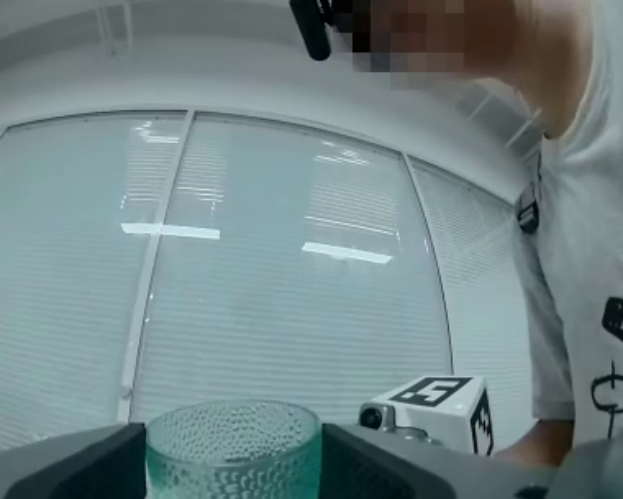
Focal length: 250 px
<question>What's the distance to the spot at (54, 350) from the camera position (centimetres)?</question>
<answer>41.0 cm</answer>
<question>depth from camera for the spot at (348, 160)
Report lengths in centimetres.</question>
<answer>122.1 cm</answer>
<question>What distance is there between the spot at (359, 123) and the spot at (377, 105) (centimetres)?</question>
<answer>37.9 cm</answer>
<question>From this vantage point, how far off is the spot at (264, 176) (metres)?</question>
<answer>0.987 m</answer>
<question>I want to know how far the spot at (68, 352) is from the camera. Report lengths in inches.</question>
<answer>16.8 in</answer>
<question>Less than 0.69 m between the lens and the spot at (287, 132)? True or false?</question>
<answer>false</answer>
